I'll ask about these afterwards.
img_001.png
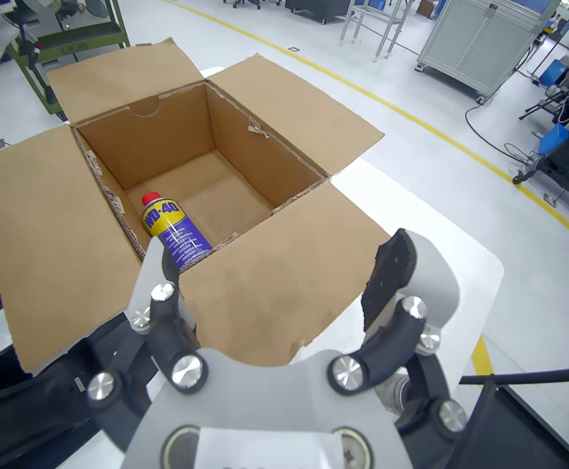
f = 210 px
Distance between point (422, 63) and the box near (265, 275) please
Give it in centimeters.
About 368.4 centimeters

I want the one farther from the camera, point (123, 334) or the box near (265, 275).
Point (123, 334)

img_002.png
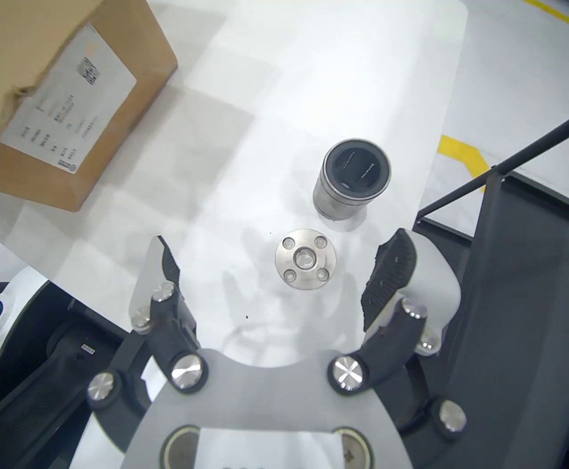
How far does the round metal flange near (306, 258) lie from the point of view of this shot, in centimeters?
About 21.2 centimeters

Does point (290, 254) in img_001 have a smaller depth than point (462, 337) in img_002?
Yep

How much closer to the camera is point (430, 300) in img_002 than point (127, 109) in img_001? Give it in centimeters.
25.2 centimeters

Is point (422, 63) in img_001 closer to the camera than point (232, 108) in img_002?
Nope

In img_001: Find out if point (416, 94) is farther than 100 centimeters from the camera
Yep

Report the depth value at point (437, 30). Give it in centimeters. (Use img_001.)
About 219.3 centimeters

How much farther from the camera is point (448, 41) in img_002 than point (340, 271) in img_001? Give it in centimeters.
3.2 centimeters

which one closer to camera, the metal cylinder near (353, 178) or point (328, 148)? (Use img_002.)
The metal cylinder near (353, 178)

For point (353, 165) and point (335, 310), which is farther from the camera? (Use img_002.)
Point (335, 310)

